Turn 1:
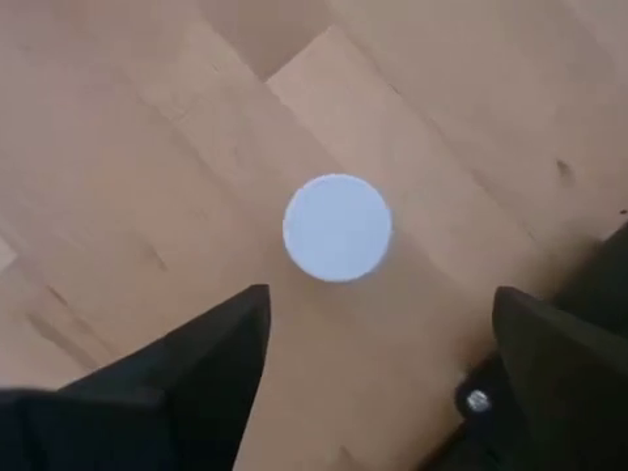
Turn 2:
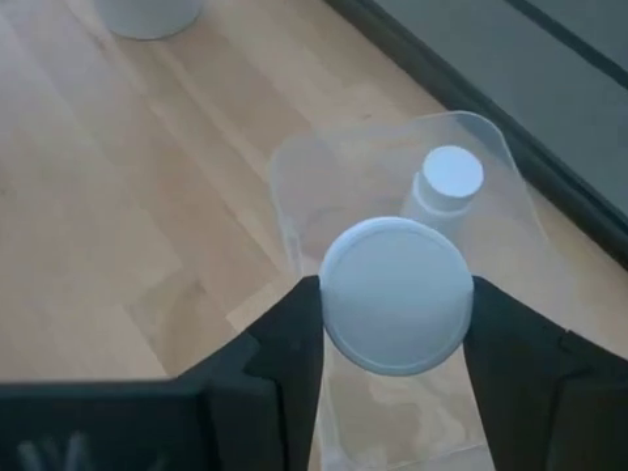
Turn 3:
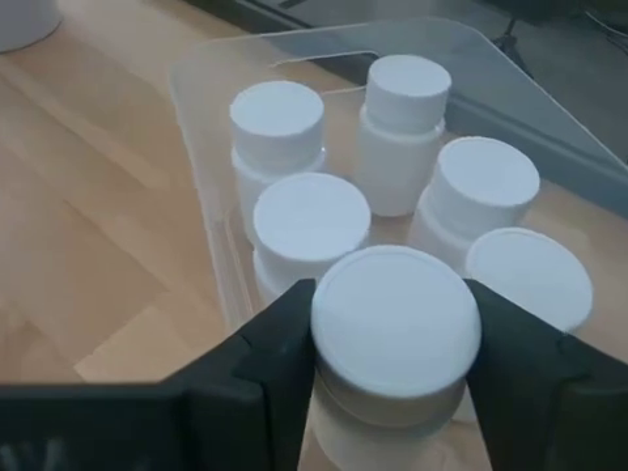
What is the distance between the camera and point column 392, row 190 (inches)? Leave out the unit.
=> 8
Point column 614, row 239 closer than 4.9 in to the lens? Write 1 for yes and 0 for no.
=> 0
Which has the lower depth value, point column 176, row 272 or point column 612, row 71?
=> point column 176, row 272
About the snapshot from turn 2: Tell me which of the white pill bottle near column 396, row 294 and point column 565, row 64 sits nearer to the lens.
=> white pill bottle near column 396, row 294
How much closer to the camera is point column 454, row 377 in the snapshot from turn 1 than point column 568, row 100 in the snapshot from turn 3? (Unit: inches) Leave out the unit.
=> 65
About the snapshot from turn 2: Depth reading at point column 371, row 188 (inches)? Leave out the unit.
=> 13
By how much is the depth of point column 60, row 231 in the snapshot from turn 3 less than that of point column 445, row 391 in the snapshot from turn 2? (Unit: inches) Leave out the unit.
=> 2
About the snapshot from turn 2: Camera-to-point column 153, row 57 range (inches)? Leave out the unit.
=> 15
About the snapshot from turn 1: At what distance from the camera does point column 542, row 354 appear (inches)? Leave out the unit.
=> 3
